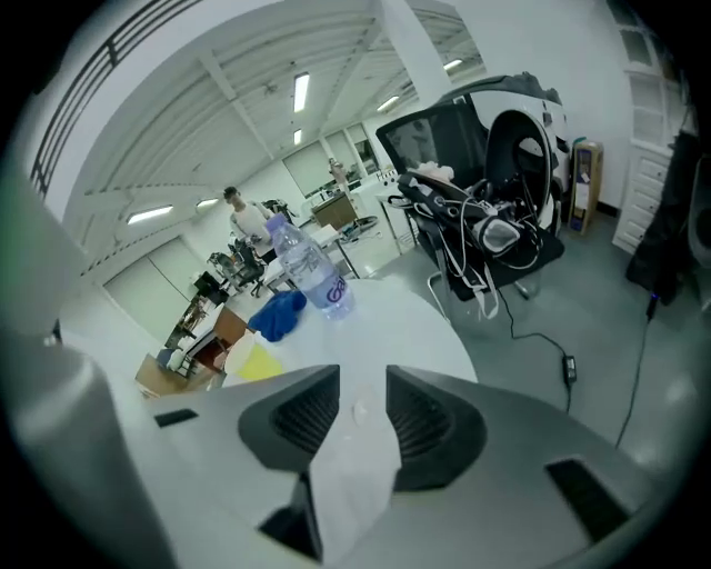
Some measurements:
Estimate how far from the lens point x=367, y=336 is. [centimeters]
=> 23.8 cm.
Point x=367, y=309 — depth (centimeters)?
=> 27.8 cm.
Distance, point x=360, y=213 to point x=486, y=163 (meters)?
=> 3.644 m.
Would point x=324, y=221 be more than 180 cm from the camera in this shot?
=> Yes.
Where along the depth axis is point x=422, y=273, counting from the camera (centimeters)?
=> 121.1 cm.
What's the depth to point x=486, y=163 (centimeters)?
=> 50.3 cm.
